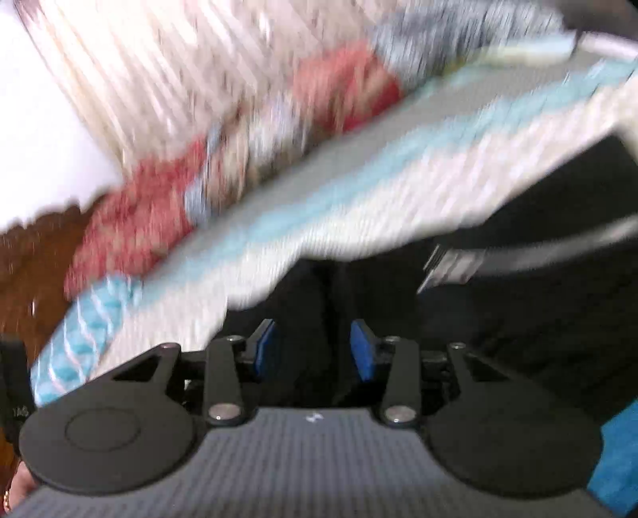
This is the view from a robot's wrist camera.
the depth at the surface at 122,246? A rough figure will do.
89 cm.

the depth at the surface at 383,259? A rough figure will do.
24 cm.

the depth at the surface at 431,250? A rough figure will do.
22 cm.

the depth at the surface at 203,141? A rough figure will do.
102 cm.

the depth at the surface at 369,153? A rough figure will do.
50 cm.

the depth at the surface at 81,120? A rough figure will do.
120 cm.

